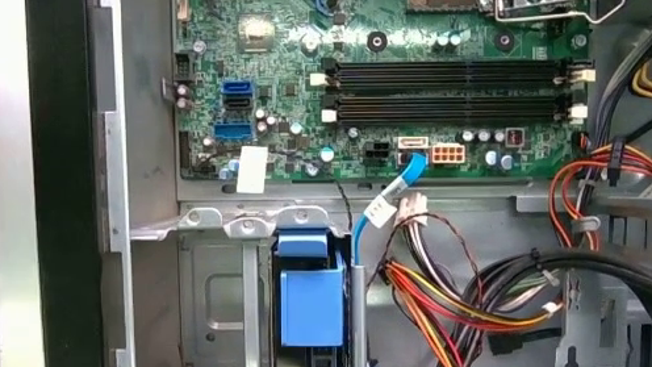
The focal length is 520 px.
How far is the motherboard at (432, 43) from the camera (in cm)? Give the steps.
Actual size ≈ 24.3 cm
Edges: (176, 43), (588, 43)
Size in pixels = 588 - 176 = 412 px
Distance = focal length * actual size / size in pixels = 520 * 24.3 / 412 = 30.7 cm
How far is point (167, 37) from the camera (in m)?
0.30
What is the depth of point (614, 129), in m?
0.32
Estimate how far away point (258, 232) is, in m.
0.17
